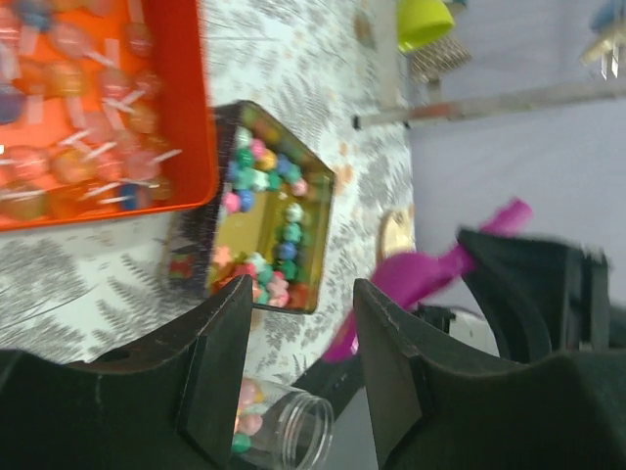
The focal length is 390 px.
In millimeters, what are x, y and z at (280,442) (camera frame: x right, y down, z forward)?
(-19, 154, 288)

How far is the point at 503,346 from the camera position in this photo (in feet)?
0.965

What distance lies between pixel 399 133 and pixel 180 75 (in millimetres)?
602

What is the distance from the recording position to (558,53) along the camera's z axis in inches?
28.27

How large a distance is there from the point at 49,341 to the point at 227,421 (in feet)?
0.658

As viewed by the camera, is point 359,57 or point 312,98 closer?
point 312,98

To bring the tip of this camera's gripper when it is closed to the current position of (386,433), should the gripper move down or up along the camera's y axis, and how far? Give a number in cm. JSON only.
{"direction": "down", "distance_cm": 2.7}

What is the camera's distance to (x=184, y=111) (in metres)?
0.288

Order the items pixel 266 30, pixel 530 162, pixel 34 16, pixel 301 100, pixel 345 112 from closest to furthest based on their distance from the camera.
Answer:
pixel 34 16 < pixel 266 30 < pixel 301 100 < pixel 345 112 < pixel 530 162

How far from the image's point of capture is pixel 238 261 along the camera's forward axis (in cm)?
39.1

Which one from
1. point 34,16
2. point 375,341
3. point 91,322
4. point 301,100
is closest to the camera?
point 375,341

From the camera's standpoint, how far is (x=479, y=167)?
842 millimetres

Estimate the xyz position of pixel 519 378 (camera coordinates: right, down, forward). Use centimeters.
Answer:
(2.3, 1.5, 4.0)

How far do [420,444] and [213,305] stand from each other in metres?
0.064

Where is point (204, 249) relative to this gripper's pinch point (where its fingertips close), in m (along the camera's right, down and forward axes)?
(-0.075, -0.010, 0.143)

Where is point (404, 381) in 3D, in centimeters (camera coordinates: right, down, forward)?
(1.9, 2.7, 7.3)

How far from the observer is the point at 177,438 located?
6.6cm

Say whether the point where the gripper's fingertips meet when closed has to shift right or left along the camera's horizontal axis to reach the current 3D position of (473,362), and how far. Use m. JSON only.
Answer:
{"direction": "right", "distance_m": 0.031}

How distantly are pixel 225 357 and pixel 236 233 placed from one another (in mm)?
290

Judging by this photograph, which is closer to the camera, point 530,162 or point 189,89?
point 189,89

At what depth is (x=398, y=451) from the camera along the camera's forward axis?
0.079m

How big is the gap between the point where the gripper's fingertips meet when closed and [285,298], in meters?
0.285

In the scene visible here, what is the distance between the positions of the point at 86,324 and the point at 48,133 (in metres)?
0.129

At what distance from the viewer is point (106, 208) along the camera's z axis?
0.873 ft

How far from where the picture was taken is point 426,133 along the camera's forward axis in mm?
882

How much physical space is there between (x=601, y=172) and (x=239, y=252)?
737 millimetres

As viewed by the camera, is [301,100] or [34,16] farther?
[301,100]
